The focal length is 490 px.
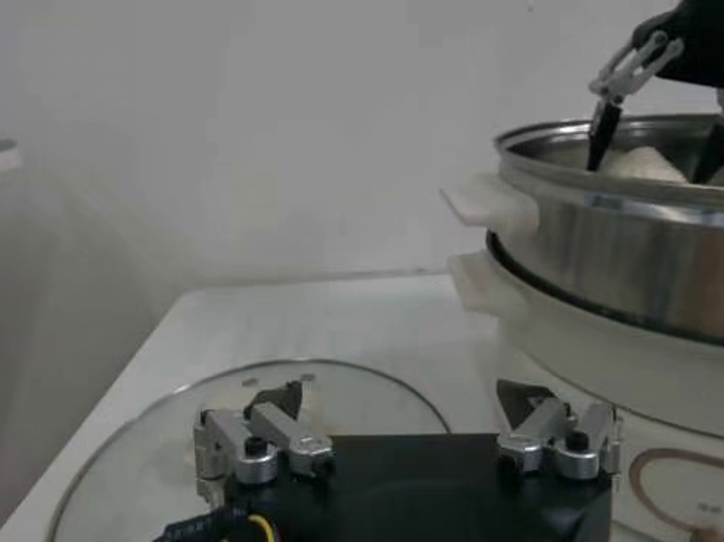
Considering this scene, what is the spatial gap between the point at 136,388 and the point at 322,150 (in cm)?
34.7

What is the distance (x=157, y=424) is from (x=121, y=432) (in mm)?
29

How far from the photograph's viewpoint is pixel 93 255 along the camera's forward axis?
2.221ft

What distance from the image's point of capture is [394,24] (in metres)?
0.559

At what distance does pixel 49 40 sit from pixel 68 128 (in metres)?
0.099

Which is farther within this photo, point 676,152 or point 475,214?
point 676,152

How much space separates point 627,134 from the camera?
0.422 metres

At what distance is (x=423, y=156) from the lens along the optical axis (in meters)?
0.621

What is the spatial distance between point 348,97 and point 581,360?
438 millimetres

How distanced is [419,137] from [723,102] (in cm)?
32.7

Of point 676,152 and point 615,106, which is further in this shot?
point 676,152

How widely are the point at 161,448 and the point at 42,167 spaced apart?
443 millimetres

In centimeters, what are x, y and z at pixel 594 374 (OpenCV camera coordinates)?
(13.3, 5.9, 27.0)

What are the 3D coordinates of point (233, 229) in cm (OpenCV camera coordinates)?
(-17.3, -5.7, 66.1)

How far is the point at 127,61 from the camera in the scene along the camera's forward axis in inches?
22.80

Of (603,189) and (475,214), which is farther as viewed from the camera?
(475,214)

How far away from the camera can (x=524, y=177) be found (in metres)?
0.281

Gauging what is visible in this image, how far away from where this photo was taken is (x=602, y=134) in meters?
0.372

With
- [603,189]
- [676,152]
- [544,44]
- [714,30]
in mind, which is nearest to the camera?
[603,189]

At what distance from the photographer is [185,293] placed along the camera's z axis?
66.3 cm

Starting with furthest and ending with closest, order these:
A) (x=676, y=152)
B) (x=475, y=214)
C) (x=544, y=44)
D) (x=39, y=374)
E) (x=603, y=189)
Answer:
(x=39, y=374)
(x=544, y=44)
(x=676, y=152)
(x=475, y=214)
(x=603, y=189)

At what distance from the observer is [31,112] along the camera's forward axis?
0.603 meters

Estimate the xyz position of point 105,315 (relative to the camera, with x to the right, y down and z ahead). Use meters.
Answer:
(-0.374, 0.066, 0.713)
